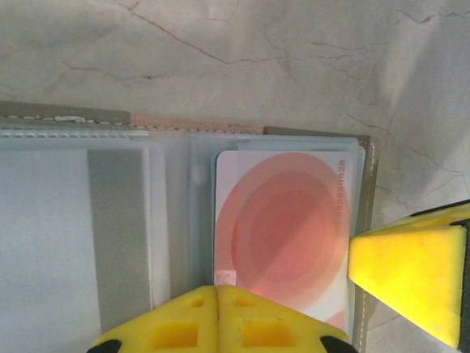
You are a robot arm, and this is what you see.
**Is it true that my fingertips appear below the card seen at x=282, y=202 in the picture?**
Yes.

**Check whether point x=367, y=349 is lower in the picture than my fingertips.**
Yes.

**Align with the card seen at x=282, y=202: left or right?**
Right.

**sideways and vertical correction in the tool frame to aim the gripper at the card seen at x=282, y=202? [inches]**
Right: 0.8 in, up: 0.9 in.

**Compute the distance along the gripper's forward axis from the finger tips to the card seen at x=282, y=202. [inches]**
0.8 in.

